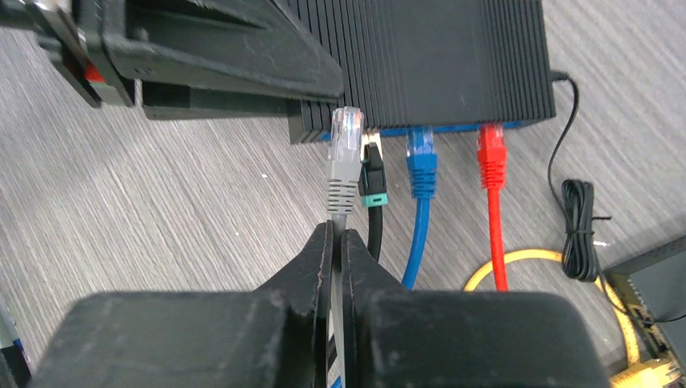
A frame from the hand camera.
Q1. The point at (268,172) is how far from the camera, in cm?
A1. 25.3 cm

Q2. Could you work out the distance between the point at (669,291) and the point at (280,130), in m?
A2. 0.257 m

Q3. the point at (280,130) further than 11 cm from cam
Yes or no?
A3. yes

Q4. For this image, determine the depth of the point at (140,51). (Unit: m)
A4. 0.100 m

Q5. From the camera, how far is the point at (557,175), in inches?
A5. 9.1 in

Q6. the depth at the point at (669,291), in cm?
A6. 19.1 cm

